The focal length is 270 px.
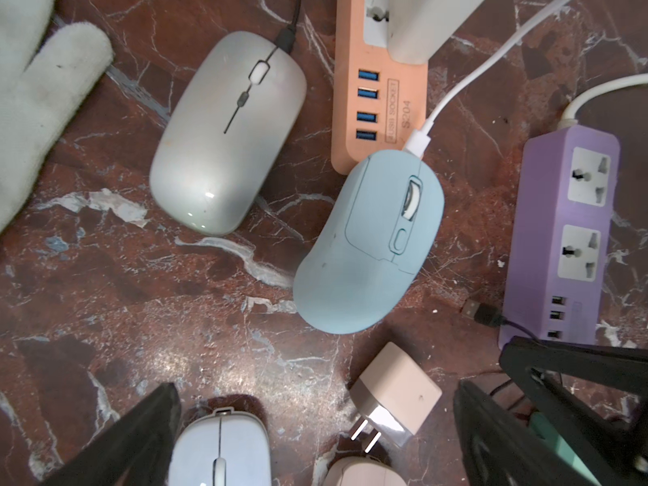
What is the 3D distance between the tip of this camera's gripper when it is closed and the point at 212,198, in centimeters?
10.5

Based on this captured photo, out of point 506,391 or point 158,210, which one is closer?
point 158,210

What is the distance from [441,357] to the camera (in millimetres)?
207

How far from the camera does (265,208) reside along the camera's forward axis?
0.173 meters

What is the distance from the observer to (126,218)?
0.154 m

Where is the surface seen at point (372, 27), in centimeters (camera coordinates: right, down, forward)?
(2.7, -11.3, 15.3)

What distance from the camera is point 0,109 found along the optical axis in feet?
0.437

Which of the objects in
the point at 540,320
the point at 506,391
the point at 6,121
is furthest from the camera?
the point at 506,391

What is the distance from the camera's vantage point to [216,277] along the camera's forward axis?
0.167 meters

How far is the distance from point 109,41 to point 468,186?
24.4 cm

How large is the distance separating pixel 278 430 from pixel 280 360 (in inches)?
1.74

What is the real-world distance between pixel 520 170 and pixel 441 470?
0.223 metres

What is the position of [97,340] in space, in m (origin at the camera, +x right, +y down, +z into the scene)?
(-0.130, 0.052, 0.153)

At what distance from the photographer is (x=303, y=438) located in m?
0.184

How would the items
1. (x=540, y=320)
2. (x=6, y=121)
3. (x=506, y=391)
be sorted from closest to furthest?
(x=6, y=121)
(x=540, y=320)
(x=506, y=391)

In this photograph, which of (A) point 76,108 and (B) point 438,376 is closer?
(A) point 76,108

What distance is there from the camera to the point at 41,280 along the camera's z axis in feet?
0.477

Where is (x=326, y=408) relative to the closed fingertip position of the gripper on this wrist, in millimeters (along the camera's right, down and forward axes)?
(4, 56, 92)

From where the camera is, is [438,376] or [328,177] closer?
[328,177]

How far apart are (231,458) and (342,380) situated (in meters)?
0.079

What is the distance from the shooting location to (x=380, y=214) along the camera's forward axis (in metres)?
0.135

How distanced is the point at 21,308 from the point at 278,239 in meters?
0.144

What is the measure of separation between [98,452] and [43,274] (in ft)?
0.433

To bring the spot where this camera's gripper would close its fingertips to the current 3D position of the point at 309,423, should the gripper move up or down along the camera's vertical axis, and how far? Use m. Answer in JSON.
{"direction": "down", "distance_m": 0.064}

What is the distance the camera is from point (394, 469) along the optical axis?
0.661 feet

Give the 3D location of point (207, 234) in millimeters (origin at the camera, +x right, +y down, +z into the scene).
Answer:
(-68, -5, 158)

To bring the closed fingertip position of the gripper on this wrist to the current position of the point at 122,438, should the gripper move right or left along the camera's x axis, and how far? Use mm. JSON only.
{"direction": "left", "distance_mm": 49}
